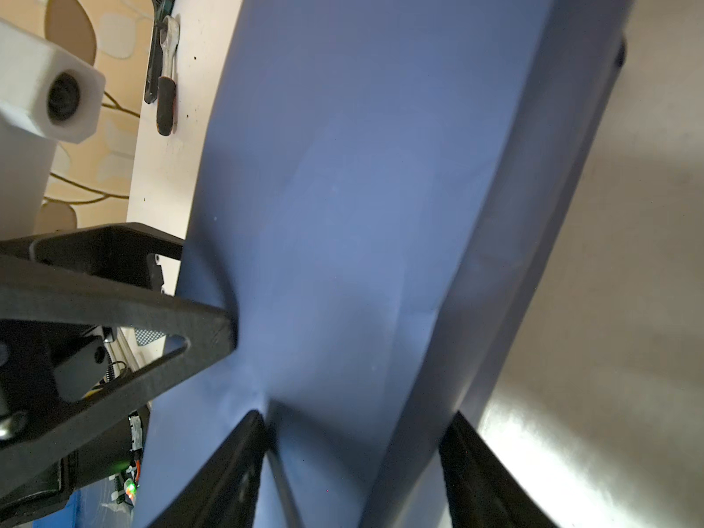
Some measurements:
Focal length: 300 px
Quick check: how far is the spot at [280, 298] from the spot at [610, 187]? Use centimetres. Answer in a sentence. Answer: distance from the spot at [280, 298] to the spot at [610, 187] is roughly 11.2 cm
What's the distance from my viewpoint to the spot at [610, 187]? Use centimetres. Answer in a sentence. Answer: Measured from the camera, the spot at [610, 187] is 9.7 cm away.
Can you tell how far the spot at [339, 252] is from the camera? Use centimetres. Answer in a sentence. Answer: The distance between the lens and the spot at [339, 252] is 7.1 cm.
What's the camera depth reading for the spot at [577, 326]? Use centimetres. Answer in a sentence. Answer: In this image, the depth of the spot at [577, 326] is roughly 10.3 cm.
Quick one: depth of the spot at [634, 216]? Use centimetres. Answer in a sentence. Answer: The spot at [634, 216] lies at roughly 9.4 cm from the camera.
